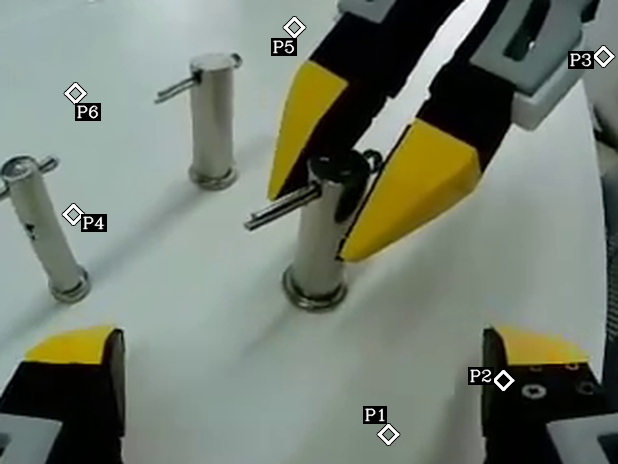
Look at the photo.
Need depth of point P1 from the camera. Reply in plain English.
In this image, the depth of point P1 is roughly 12.9 centimetres.
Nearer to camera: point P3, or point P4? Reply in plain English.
The nearer to the camera, of point P3 and point P4, is point P4.
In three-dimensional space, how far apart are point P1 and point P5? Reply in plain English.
A string stretched from point P1 to point P5 would measure 37.3 centimetres.
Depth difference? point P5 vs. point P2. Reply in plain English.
From the camera, point P5 is more distant than point P2 by 28.9 centimetres.
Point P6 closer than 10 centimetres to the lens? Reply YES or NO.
NO.
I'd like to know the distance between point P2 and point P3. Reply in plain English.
The direct distance between point P2 and point P3 works out to 243.2 centimetres.
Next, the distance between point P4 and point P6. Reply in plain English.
A straight line from point P4 to point P6 would be 12.7 centimetres long.
